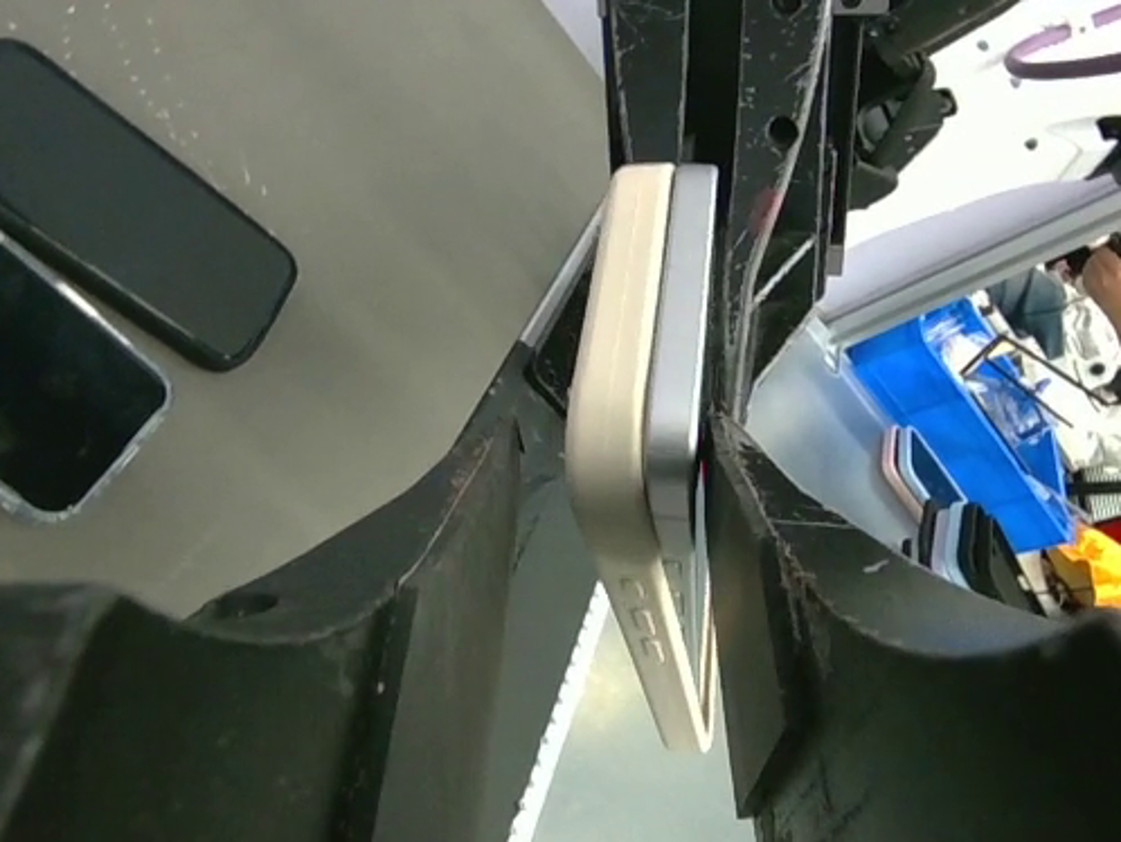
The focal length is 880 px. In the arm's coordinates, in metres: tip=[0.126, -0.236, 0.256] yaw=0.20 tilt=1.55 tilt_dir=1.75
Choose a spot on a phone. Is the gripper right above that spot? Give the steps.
Phone: at (12, 131)
Where the gripper would land: (606, 438)
Gap right in the image ≈ -0.099 m
Gap up in the image ≈ 0.188 m
Image right, in the arm's axes = (cos(yaw), sin(yaw)) = (cos(0.20), sin(0.20)) = (0.980, 0.199)
Image up, in the arm's axes = (-sin(yaw), cos(yaw)) = (-0.199, 0.980)
Move = gap right × image right + gap up × image up = -0.099 × (0.980, 0.199) + 0.188 × (-0.199, 0.980) = (-0.134, 0.165) m
Target = tip + move = (0.126, -0.236) + (-0.134, 0.165) = (-0.008, -0.071) m
Length of the move = √((-0.134)² + 0.165²) = 0.213 m
Lined up (within 0.02 m)? 0.213 ≥ 0.02, so no
